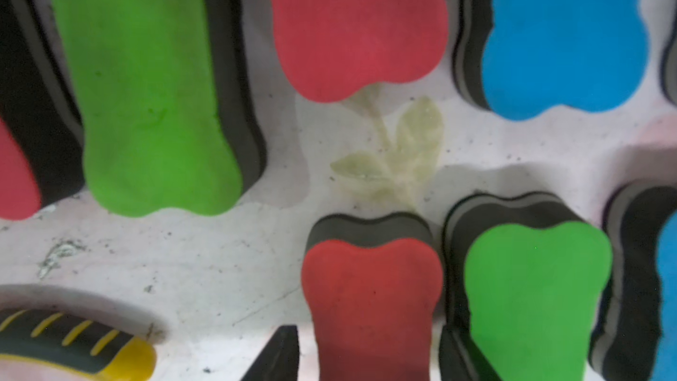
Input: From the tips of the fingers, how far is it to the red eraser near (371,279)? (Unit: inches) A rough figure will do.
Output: My estimate: 1 in.
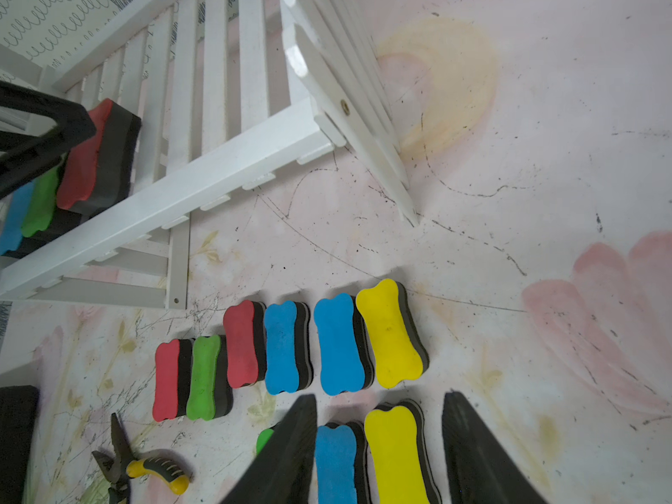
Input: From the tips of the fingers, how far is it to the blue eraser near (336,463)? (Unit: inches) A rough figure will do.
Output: My estimate: 6 in.
